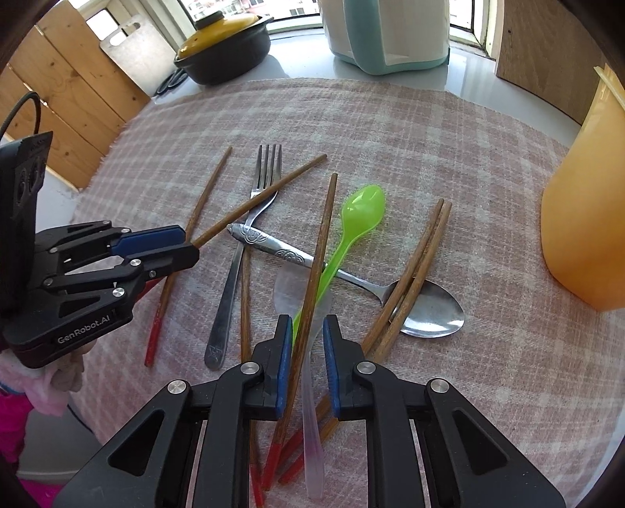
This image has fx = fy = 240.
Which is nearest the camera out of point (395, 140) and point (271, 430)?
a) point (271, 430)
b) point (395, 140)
a
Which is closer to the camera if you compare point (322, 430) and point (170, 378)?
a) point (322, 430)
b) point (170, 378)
a
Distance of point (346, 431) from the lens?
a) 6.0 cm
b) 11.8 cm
b
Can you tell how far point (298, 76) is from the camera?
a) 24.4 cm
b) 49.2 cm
a
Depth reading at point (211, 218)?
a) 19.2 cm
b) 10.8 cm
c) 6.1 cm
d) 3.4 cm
a
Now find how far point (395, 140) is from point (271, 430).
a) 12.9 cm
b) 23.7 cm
b
